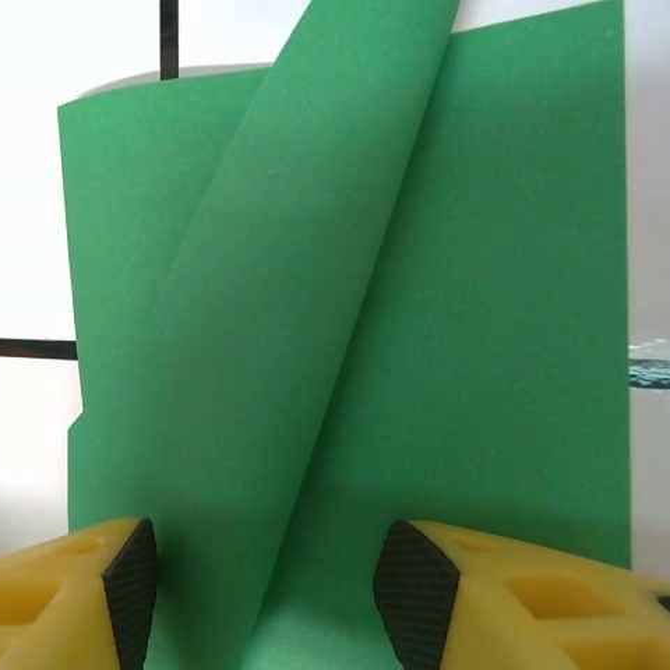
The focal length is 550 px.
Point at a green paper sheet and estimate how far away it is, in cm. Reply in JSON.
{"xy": [235, 201], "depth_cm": 9.0}
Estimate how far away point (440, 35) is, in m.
0.078
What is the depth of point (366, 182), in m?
0.082
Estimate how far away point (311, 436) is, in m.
0.089
